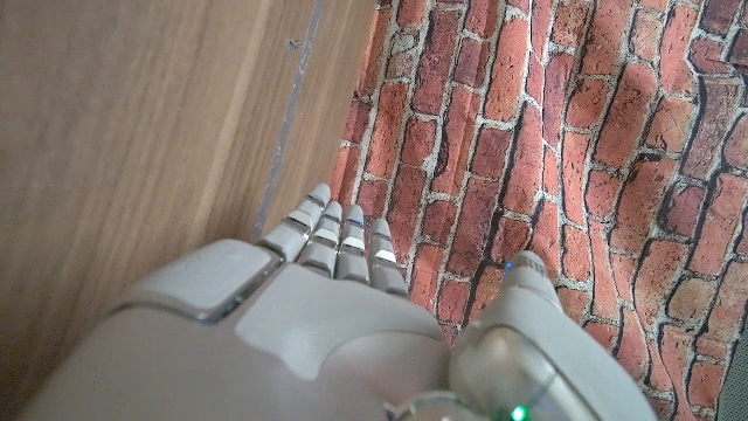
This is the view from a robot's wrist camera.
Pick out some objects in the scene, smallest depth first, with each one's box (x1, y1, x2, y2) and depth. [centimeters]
brown wooden board: [0, 0, 374, 414], 10.8 cm
brick print cloth: [333, 0, 748, 420], 52.4 cm

